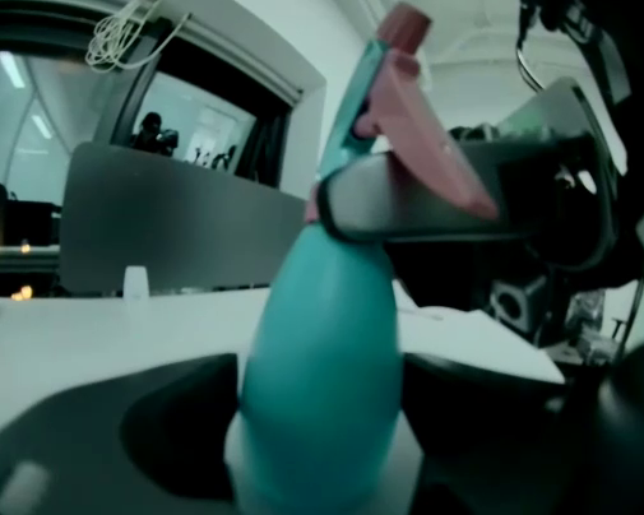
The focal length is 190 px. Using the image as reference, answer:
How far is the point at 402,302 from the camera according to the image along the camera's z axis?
0.471m

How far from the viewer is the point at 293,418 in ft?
0.201

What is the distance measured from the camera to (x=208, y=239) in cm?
34.3

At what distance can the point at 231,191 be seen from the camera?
366 millimetres

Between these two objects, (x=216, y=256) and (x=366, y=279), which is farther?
(x=216, y=256)

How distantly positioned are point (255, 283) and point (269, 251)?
8.5 cm

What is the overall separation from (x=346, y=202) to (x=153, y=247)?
1.182 ft

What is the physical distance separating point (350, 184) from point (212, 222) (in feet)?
1.191

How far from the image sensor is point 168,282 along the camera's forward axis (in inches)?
11.54

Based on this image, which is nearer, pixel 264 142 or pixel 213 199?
pixel 213 199

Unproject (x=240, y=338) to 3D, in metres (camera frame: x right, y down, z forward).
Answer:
(-0.099, 0.099, 0.212)

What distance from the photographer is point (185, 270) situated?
315 millimetres

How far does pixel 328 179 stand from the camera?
68mm

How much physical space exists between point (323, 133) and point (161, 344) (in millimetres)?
1002

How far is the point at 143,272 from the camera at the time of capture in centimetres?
25.3

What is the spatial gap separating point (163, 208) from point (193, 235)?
7.2cm

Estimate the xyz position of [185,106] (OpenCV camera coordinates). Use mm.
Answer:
(-2664, -3002, 2710)

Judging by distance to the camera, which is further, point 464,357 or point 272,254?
point 272,254

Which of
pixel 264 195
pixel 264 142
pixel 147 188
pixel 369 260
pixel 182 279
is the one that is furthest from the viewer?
pixel 264 142

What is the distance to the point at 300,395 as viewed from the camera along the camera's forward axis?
0.062m

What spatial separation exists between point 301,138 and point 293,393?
1.084m

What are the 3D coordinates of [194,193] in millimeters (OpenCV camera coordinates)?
(-237, -121, 308)

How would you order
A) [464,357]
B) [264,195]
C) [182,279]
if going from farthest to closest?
1. [264,195]
2. [182,279]
3. [464,357]
